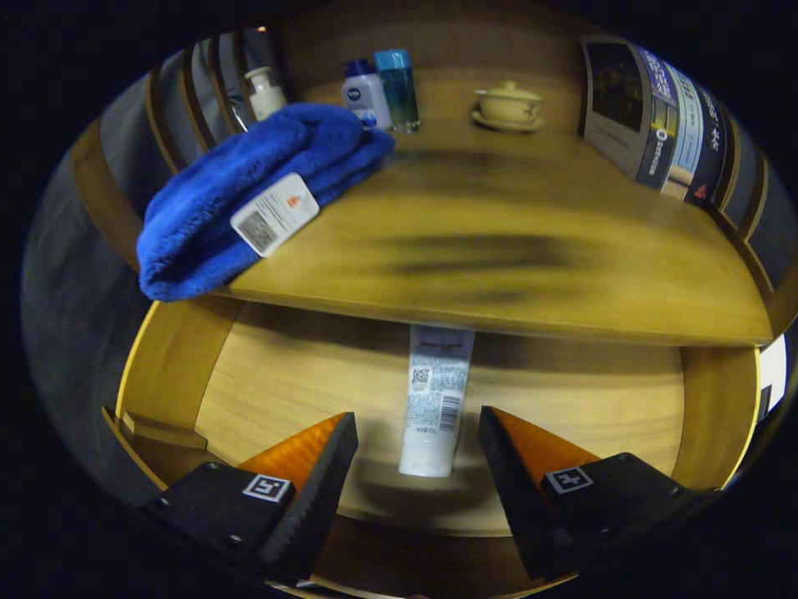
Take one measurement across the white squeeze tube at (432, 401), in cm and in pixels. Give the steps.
Real size ≈ 4.1 cm
Endpoints: (408, 399), (462, 405)
Size in the image = sqrt((462 - 408)^2 + (405 - 399)^2) = 54 px
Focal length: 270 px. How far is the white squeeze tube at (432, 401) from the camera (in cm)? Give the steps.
Depth = focal length * real size / size in the image = 270 * 4.1 / 54 = 20.5 cm
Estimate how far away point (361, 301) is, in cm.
11.7
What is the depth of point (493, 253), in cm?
12.3
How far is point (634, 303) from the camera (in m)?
0.096
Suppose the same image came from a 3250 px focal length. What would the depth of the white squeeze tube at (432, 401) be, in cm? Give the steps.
Depth = focal length * real size / size in the image = 3250 * 4.1 / 54 = 246.8 cm
